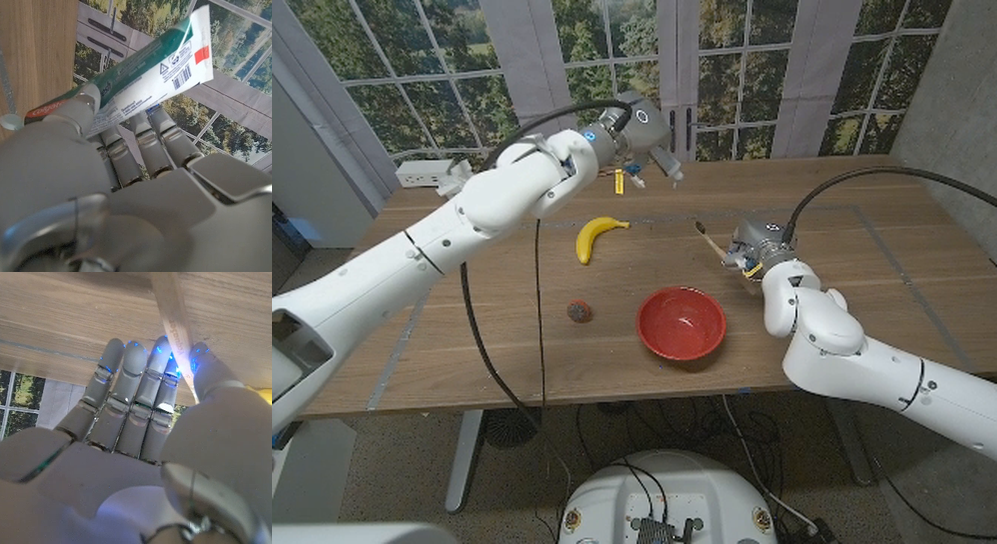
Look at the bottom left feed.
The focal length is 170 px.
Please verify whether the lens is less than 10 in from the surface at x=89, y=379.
No

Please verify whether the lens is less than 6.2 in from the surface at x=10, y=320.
No

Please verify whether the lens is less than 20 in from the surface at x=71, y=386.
No

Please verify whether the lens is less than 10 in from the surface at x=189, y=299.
Yes

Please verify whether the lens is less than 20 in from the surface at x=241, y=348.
Yes

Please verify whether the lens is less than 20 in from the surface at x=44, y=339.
Yes

